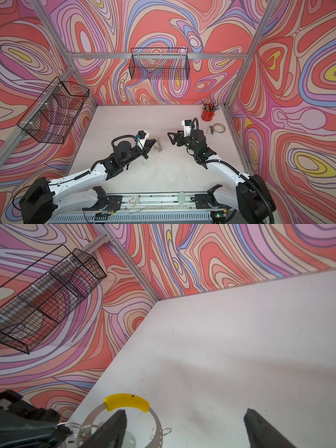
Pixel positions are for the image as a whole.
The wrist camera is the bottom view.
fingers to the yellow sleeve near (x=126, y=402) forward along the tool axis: 6.9 cm
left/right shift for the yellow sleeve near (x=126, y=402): left by 7.6 cm
